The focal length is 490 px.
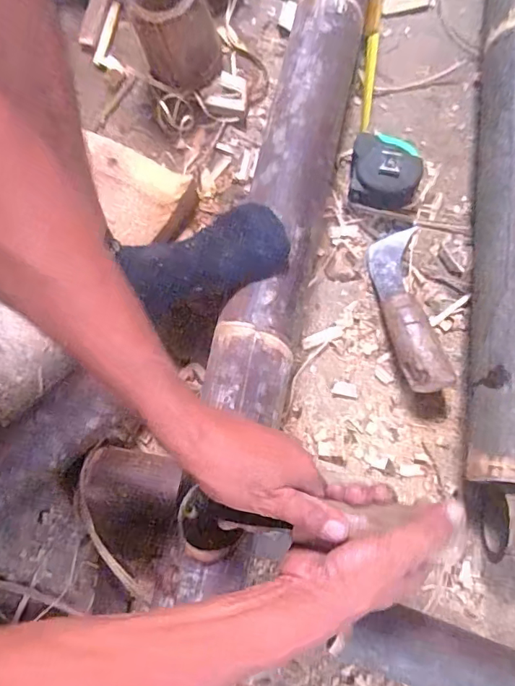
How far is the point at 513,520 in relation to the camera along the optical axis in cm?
42.6

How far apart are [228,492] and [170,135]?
473mm

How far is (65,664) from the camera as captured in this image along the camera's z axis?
0.248 m

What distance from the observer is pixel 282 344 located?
45.8cm

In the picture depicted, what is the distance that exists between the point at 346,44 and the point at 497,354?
364mm

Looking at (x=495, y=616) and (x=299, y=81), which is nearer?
(x=495, y=616)

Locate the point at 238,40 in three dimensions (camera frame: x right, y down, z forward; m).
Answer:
(-0.022, -0.379, 0.682)

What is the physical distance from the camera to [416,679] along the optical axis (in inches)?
15.41

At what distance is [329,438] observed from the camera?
52.4 centimetres

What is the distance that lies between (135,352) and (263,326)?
168mm

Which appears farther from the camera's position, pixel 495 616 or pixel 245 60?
pixel 245 60

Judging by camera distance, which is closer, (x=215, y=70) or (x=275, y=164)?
(x=275, y=164)

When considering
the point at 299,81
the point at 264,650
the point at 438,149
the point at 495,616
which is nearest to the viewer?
the point at 264,650

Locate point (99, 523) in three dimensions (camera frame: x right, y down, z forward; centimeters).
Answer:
(-14.9, 17.2, 45.0)

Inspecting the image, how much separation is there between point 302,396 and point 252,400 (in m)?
0.128

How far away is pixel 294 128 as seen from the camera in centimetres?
54.0

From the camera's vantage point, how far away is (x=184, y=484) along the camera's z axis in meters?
0.424

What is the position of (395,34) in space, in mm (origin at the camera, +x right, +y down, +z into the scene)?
(179, -388, 677)

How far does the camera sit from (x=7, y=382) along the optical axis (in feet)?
1.829

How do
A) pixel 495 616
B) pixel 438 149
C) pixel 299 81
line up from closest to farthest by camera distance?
pixel 495 616, pixel 299 81, pixel 438 149

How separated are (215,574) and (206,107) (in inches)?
21.09

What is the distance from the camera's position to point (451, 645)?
0.400 metres

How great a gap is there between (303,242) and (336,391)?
0.538 ft
